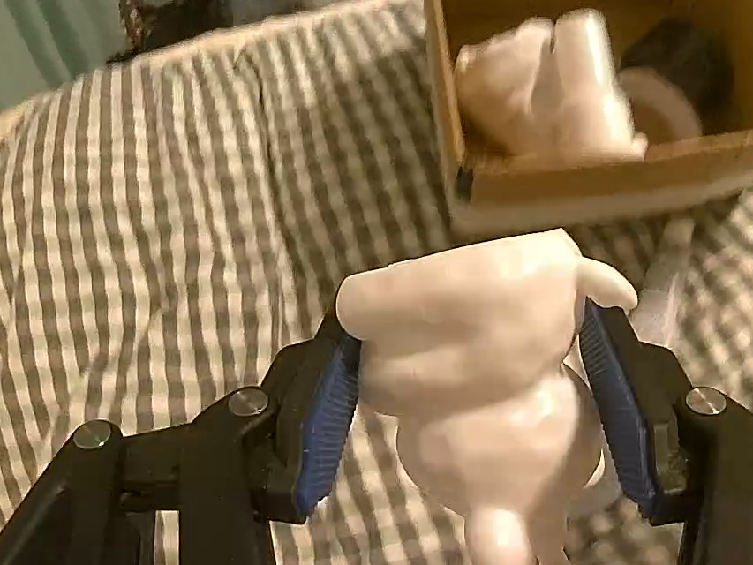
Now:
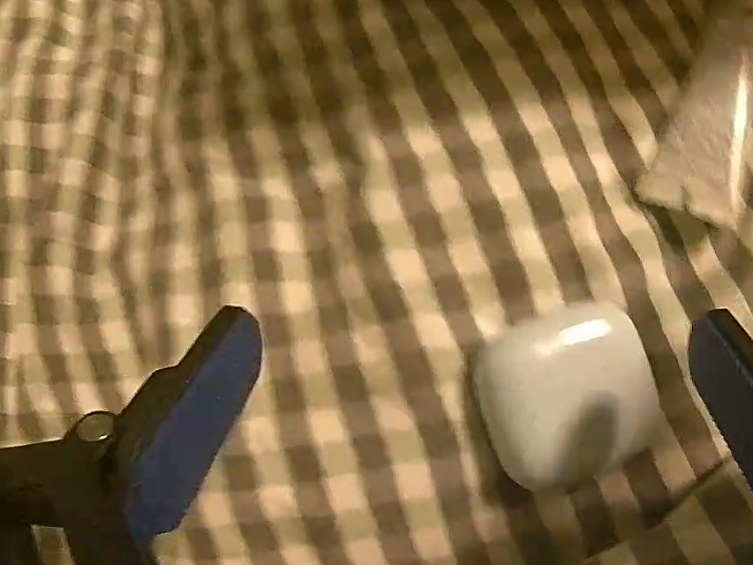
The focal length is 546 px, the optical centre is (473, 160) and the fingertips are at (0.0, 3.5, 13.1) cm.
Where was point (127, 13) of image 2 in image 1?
[269, 247]
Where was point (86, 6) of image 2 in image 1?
[233, 236]
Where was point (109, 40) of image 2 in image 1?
[262, 269]
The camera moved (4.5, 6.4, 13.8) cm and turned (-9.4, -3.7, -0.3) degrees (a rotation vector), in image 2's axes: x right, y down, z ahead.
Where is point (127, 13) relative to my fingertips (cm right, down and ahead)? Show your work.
Same point in image 1: (269, 247)
Lens distortion: too large to triangulate
Depth ≈ 19.8 cm
Right of the camera ≈ -15.2 cm
Down from the camera ≈ -6.5 cm
From the fingertips = (right, down, depth) - fingertips = (-15.2, -6.5, 19.8) - (0.0, 3.5, 13.1) = (-15.2, -10.0, 6.7) cm
Between the fingers? no
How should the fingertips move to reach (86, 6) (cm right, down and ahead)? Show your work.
Same point in image 1: (233, 236)
Lens distortion: too large to triangulate
Depth ≈ 19.5 cm
Right of the camera ≈ -17.6 cm
Down from the camera ≈ -7.0 cm
From the fingertips = (right, down, depth) - fingertips = (-17.6, -7.0, 19.5) - (0.0, 3.5, 13.1) = (-17.6, -10.5, 6.4) cm
Between the fingers? no
